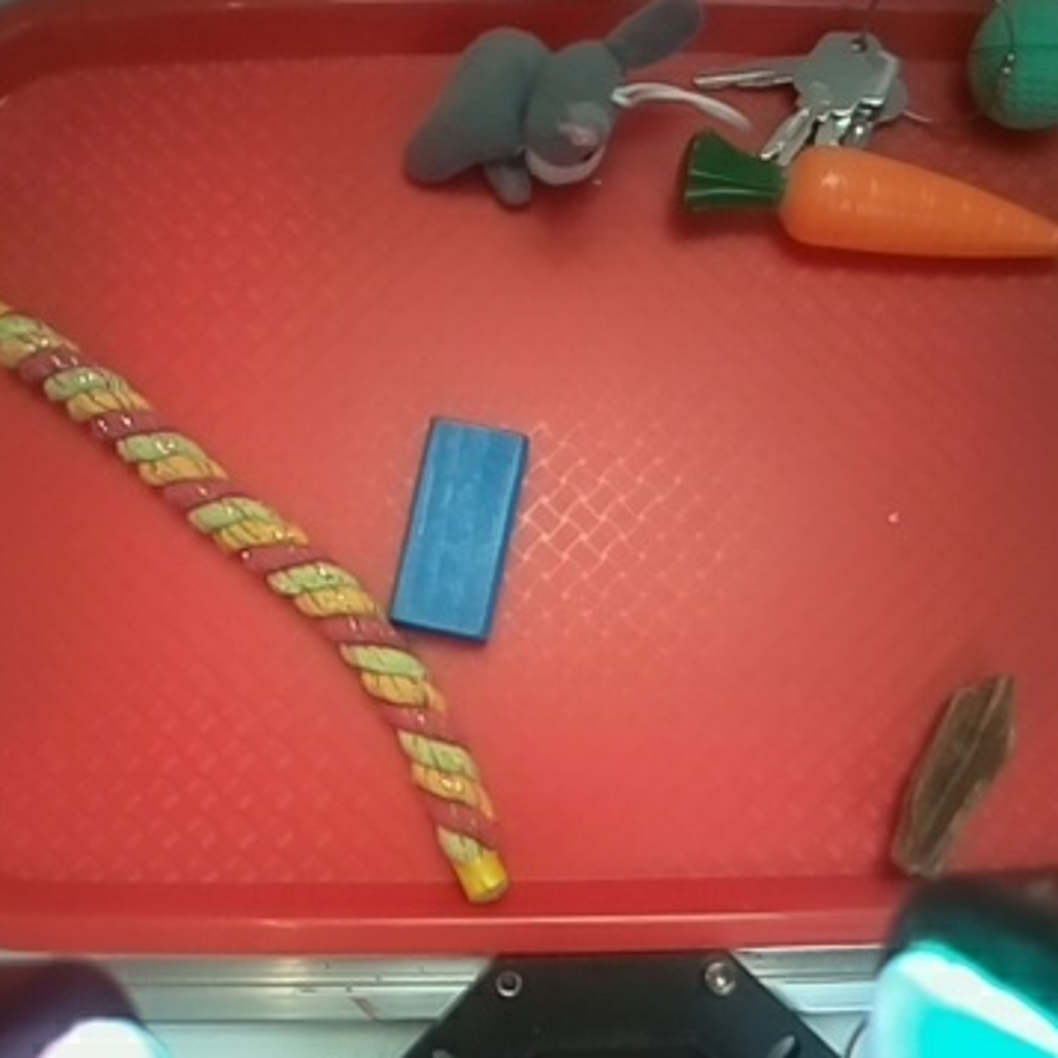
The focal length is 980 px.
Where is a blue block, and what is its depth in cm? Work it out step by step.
Location: (463, 531)
Edges: (437, 632), (482, 423)
Apparent span = √((482 − 437)² + (632 − 423)²) = 214 px
Actual span ≈ 6.3 cm
Distance = focal length × actual span ÷ apparent span = 980 × 6.3 ÷ 214 = 28.9 cm
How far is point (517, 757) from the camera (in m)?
0.294
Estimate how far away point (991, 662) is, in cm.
29.9
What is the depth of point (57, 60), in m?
0.304
